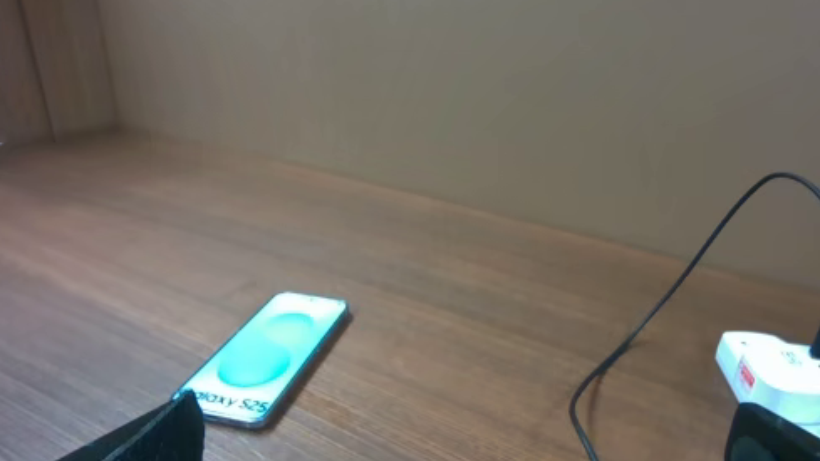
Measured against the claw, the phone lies left.
